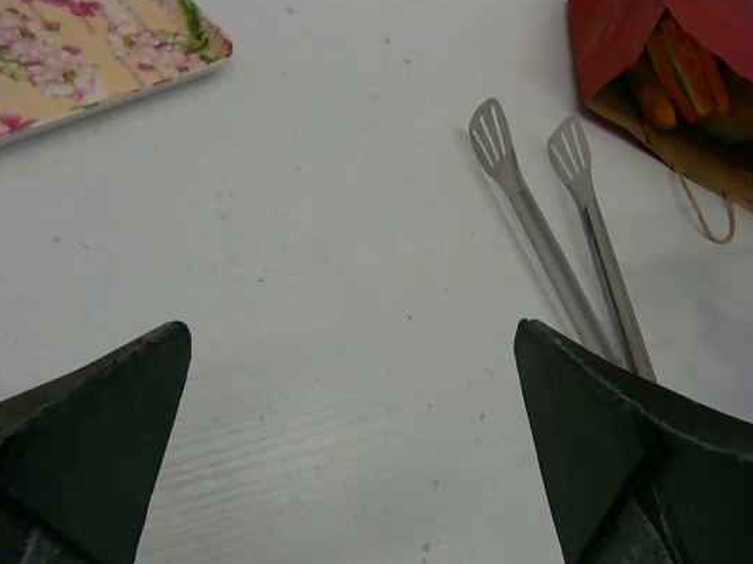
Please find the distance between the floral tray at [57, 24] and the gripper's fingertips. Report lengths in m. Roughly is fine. About 0.31 meters.
